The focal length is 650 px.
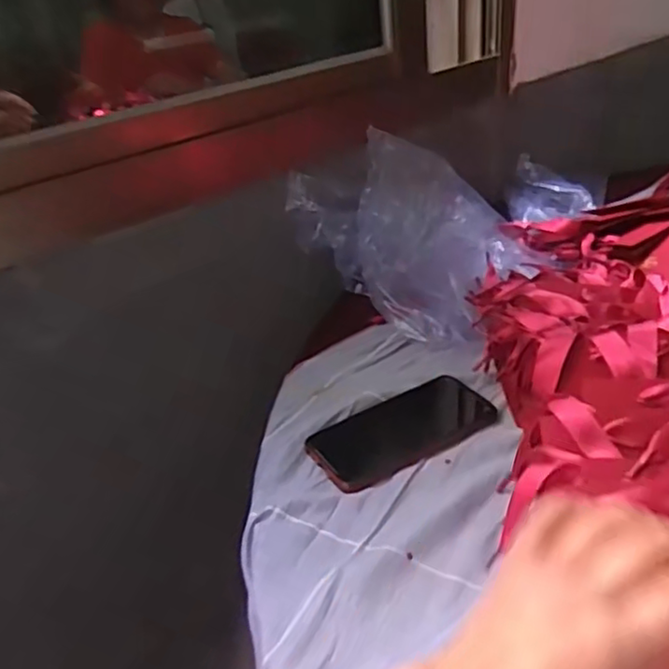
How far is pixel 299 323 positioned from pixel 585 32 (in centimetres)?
67.1

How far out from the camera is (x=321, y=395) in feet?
2.125

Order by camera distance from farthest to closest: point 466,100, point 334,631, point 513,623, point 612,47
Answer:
1. point 612,47
2. point 466,100
3. point 334,631
4. point 513,623

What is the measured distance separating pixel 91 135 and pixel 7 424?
432mm

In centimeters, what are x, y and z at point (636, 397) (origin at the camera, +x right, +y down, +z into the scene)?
(21.7, 4.5, 47.0)

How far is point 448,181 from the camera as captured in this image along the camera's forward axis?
0.832 meters

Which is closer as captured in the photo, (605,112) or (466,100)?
(466,100)

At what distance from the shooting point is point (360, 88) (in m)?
0.958

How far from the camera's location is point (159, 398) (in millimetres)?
917

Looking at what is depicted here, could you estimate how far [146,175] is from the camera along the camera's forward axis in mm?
1067

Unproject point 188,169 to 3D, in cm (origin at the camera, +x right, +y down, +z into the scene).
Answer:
(-26.2, -29.6, 117.4)

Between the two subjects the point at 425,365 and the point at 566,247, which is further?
the point at 566,247

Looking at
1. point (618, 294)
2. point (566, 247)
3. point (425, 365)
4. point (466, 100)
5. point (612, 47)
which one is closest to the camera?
point (618, 294)

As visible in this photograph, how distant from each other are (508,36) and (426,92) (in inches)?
5.61

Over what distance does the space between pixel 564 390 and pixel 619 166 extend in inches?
33.13

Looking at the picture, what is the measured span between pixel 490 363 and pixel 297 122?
706 mm

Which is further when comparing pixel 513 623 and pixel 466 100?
pixel 466 100

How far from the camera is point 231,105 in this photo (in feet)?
3.579

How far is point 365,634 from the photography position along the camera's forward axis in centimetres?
42.0

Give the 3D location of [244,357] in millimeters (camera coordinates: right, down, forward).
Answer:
(-114, 29, 830)

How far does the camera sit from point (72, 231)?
0.874m

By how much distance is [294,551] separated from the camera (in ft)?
1.598

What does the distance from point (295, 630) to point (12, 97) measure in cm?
101.1
